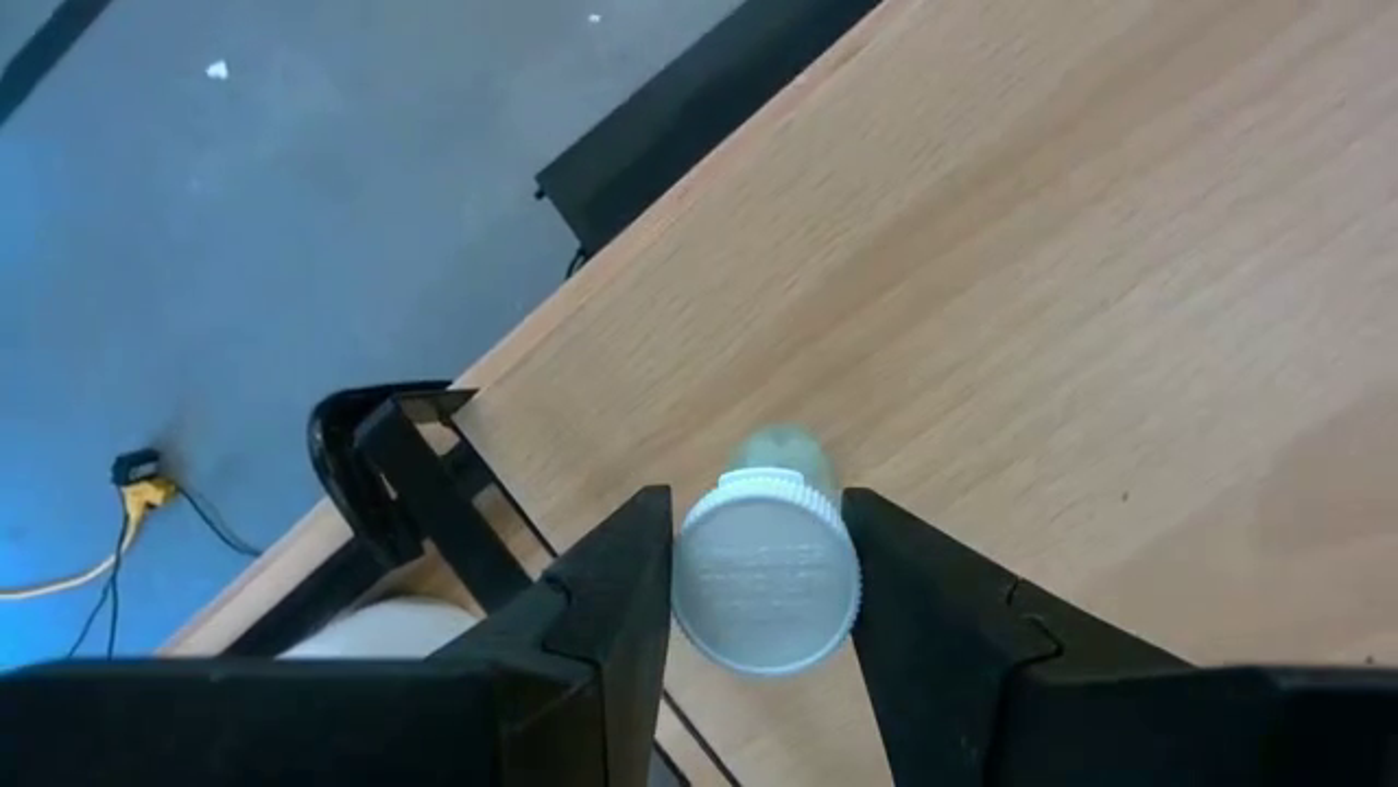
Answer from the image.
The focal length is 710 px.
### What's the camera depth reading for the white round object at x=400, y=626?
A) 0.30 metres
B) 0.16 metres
A

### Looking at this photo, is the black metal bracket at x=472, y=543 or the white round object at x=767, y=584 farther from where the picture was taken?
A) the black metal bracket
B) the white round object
A

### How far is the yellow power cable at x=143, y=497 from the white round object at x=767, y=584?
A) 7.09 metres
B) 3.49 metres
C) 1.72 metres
C

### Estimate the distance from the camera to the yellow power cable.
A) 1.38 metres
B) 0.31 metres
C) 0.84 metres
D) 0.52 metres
A

